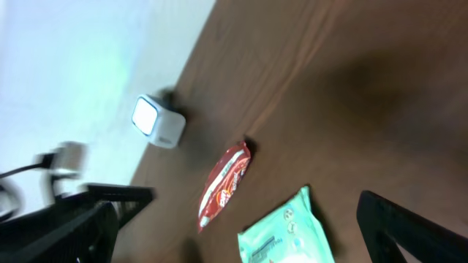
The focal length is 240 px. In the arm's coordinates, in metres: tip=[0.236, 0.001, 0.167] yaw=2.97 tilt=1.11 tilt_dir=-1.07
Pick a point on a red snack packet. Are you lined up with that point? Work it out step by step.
Red snack packet: at (228, 172)
Going straight down, the gripper lands at: (393, 216)
Gap right in the image ≈ -0.191 m
Gap up in the image ≈ 0.059 m
Image right, in the arm's axes = (cos(yaw), sin(yaw)) = (cos(2.97), sin(2.97)) = (-0.985, 0.171)
Image up, in the arm's axes = (-sin(yaw), cos(yaw)) = (-0.171, -0.985)
Move = gap right * image right + gap up * image up = -0.191 * (-0.985, 0.171) + 0.059 * (-0.171, -0.985) = (0.178, -0.091) m
Target = tip + move = (0.236, 0.001) + (0.178, -0.091) = (0.414, -0.090) m
Distance to move = sqrt(0.178^2 + (-0.091)^2) = 0.200 m
Lined up (within 0.02 m)? 0.200 >= 0.02, so no
